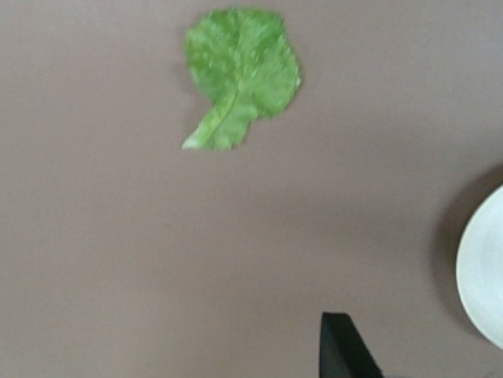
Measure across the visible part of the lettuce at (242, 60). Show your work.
Physical span ≈ 14.4 cm
Edge pixels: (241, 141), (243, 8)
Span in the image = sqrt((243 - 241)^2 + (141 - 8)^2) = 133 px
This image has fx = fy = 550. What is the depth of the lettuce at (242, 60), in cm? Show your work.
Distance from the camera = focal length * physical span / span in the image = 550 * 14.4 / 133 = 59.5 cm
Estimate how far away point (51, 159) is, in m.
0.633
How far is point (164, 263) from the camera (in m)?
0.644
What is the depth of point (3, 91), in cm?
62.4
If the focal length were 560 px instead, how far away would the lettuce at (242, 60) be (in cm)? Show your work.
Distance from the camera = focal length * physical span / span in the image = 560 * 14.4 / 133 = 60.6 cm
